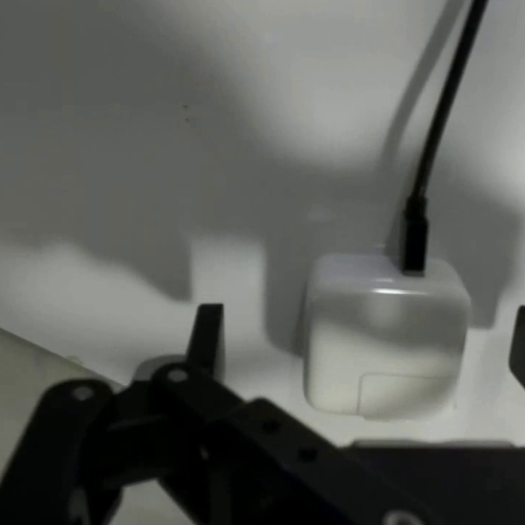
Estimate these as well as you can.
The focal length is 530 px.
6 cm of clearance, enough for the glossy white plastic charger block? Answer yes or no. yes
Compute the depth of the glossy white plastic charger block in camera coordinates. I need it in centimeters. It's 15.4 cm away.
